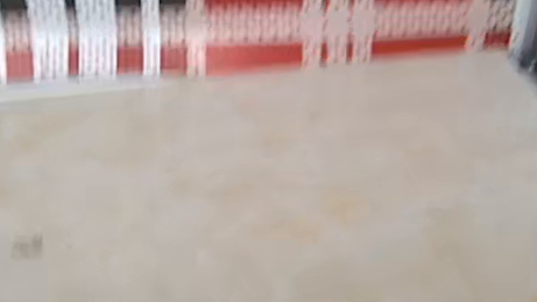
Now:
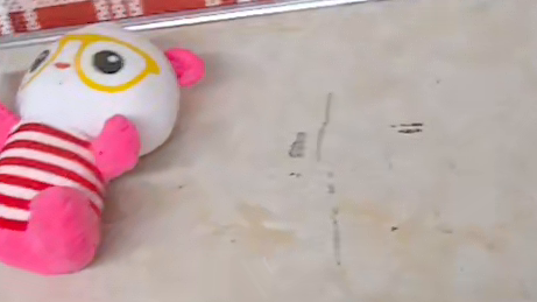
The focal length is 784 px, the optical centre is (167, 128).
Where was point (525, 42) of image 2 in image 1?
[170, 143]
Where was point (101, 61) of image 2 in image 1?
out of view
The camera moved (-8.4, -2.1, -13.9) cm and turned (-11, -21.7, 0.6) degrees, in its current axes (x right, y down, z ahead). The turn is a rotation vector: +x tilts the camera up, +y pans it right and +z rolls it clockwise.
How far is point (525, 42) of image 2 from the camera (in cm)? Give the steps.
Match in image 1: (170, 143)
Lens distortion: small, but non-square pixels can throw off triangulation
Estimated depth ~ 55.2 cm
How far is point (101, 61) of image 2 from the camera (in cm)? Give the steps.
Match in image 1: out of view, so can't triangulate
Estimated depth ~ 54.3 cm
